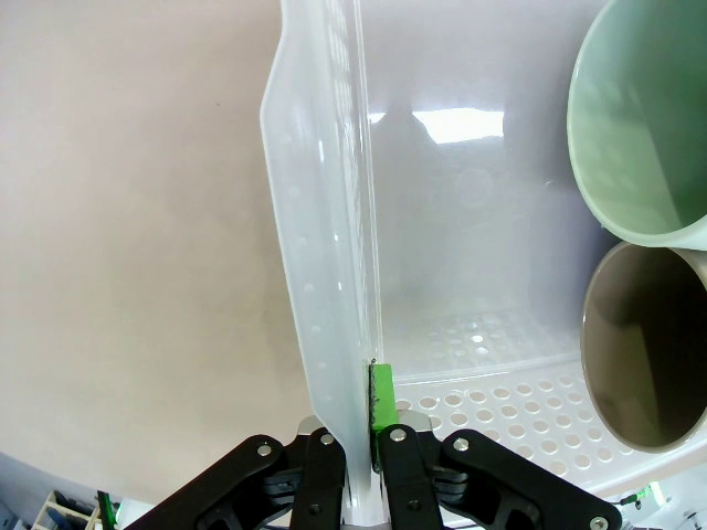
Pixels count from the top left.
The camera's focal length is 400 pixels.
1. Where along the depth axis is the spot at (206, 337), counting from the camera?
about 19.5 cm
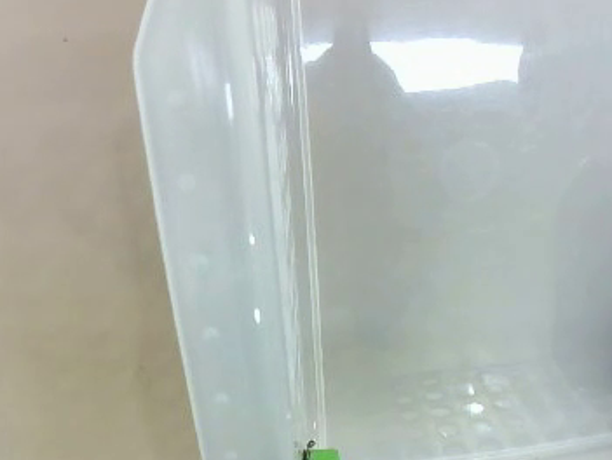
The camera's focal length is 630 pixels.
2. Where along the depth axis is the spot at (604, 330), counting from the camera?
about 18.3 cm
